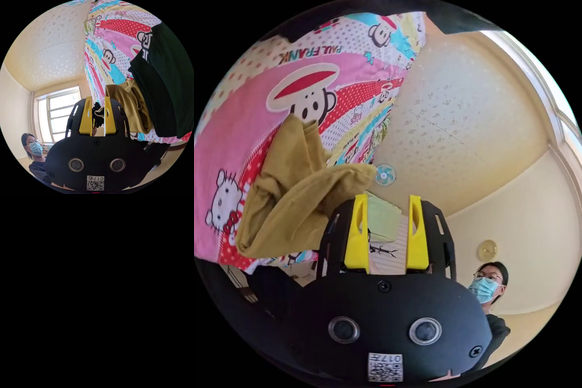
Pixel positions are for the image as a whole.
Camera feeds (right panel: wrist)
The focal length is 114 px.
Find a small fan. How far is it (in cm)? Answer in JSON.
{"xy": [385, 175], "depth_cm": 180.5}
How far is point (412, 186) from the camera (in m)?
2.295
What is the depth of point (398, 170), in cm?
203.6
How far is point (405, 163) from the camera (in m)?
1.876
